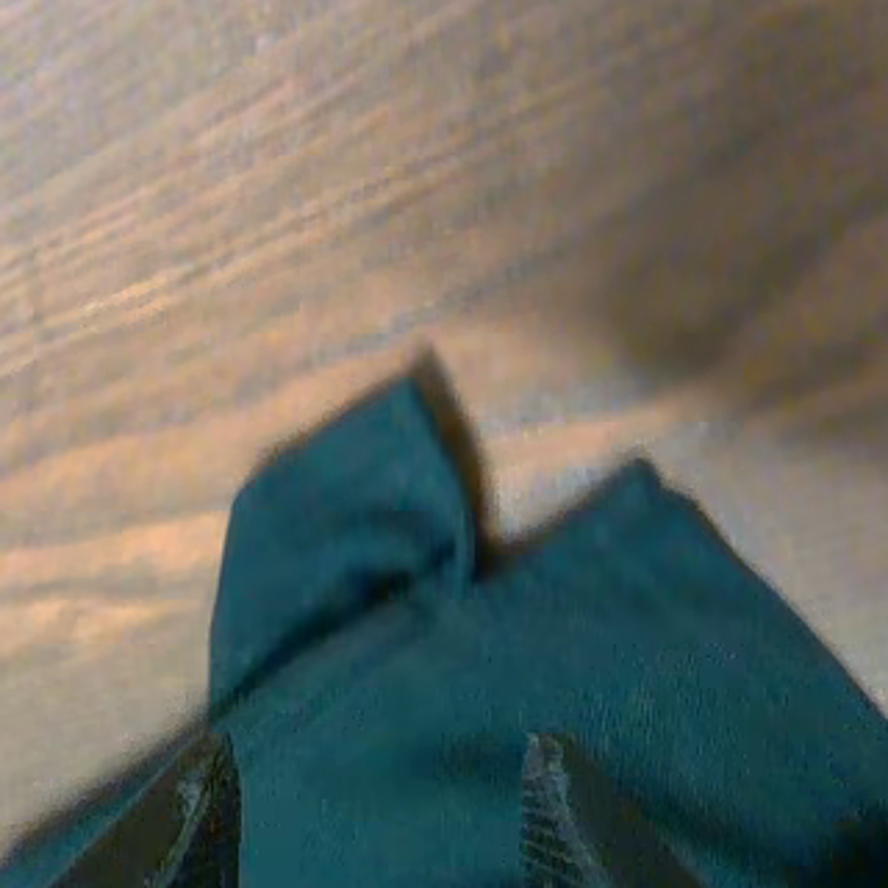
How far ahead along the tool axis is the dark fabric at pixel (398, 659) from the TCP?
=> 10.3 cm
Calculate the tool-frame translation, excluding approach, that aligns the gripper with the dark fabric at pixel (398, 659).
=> 0.4 cm right; 5.6 cm down
